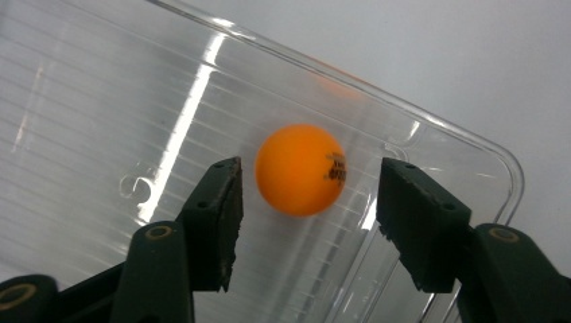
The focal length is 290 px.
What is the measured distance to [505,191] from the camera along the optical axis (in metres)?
0.157

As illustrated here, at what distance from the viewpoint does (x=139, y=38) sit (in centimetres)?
15.5

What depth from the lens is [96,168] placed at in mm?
164

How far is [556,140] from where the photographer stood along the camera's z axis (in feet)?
0.500

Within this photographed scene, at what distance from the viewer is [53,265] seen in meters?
0.172

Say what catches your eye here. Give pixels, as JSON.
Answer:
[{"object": "orange ping-pong ball", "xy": [300, 168]}, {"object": "clear plastic box", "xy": [469, 137]}]

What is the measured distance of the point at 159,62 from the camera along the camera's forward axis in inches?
6.14

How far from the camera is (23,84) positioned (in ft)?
0.529

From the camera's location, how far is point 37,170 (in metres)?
0.166

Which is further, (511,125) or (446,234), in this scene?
(511,125)

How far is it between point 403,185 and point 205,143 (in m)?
0.109

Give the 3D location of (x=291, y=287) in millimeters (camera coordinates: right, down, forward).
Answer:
(3, 72, 166)

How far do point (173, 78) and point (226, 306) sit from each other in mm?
132

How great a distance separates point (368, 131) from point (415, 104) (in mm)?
28

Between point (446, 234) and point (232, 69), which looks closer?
point (446, 234)

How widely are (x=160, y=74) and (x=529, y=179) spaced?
206 mm

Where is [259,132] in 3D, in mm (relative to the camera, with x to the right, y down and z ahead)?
(-14, -16, 157)

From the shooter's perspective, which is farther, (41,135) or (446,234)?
(41,135)
